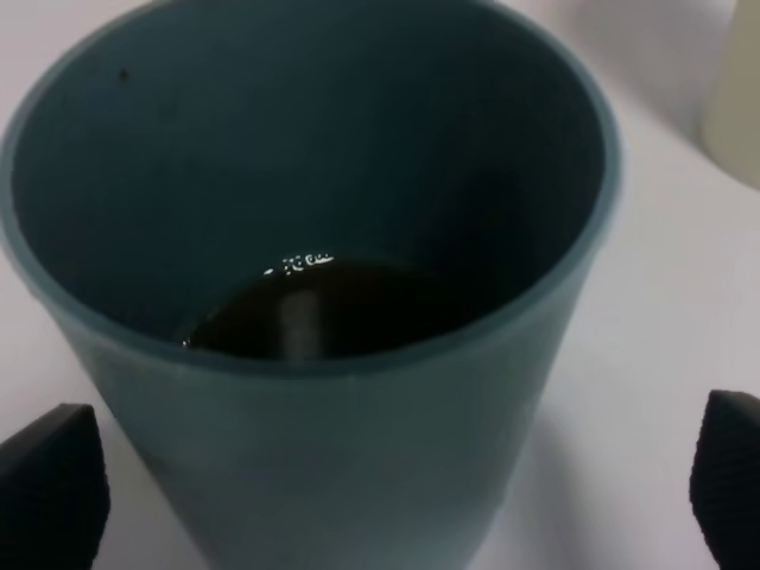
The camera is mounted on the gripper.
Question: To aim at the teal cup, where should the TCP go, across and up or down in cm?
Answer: 3.6 cm left and 4.9 cm up

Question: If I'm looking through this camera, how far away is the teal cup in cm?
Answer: 13.1 cm

